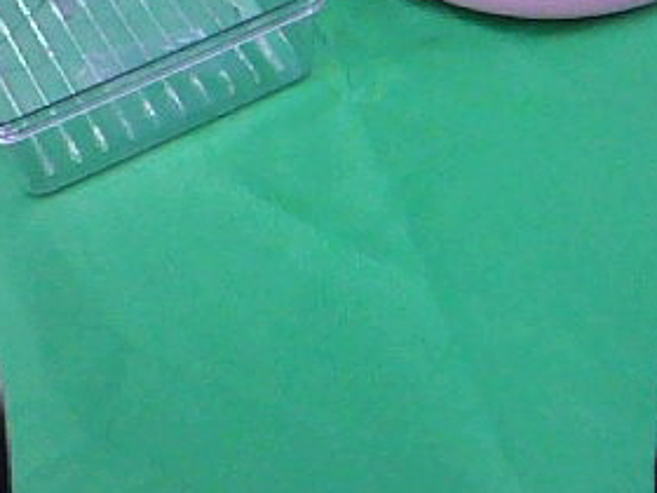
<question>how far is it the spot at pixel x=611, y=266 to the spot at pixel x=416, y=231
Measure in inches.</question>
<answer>About 2.7 inches.</answer>
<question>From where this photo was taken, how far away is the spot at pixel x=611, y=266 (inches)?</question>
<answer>About 16.1 inches.</answer>
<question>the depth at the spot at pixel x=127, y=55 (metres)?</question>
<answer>About 0.466 metres.</answer>
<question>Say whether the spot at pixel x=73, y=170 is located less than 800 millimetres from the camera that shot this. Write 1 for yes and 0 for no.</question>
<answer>1</answer>
